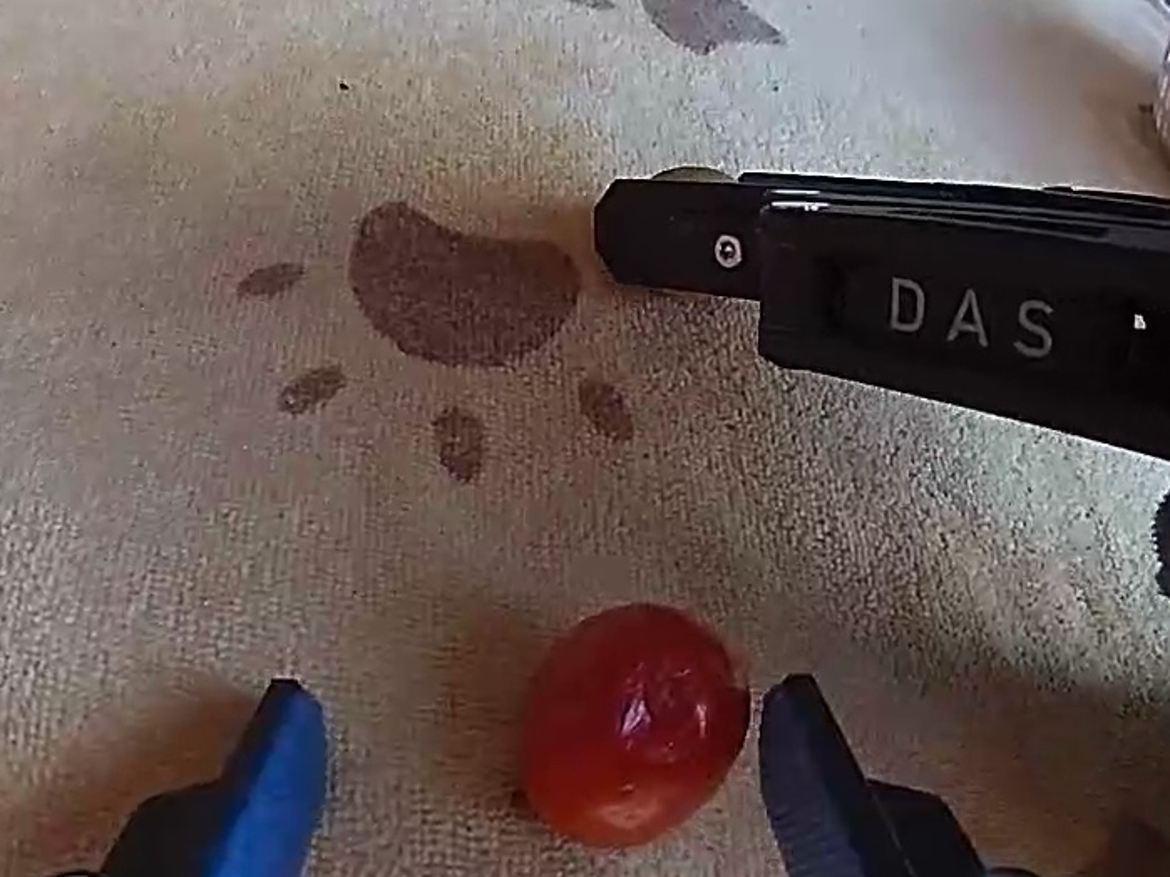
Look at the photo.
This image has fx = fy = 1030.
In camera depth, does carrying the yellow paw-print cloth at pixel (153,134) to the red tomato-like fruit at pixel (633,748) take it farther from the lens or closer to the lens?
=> closer
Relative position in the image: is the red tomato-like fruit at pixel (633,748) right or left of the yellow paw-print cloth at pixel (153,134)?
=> right
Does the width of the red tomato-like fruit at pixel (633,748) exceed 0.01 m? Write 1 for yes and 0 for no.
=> 1
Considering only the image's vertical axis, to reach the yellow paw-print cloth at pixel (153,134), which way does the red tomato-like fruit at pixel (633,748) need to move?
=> up
